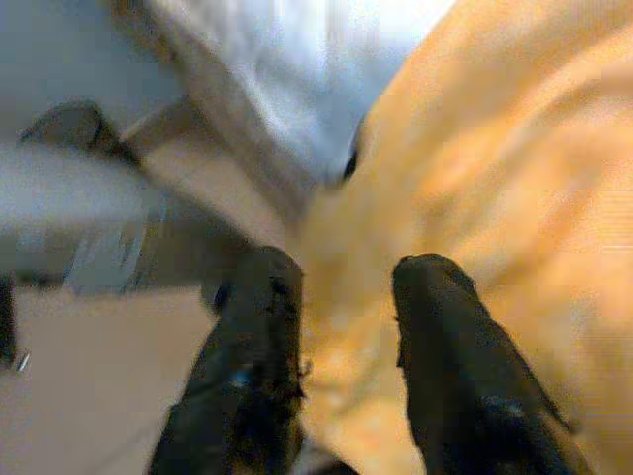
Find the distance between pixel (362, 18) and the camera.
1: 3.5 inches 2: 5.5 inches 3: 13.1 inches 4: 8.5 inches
4

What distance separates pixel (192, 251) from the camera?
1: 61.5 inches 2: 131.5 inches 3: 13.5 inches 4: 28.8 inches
3

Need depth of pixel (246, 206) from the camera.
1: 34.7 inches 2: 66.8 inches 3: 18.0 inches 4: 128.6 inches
1

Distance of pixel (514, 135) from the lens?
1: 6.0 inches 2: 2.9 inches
1

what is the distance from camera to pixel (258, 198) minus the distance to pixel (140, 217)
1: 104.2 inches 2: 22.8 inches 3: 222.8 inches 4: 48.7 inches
2

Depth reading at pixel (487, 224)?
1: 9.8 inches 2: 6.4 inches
2

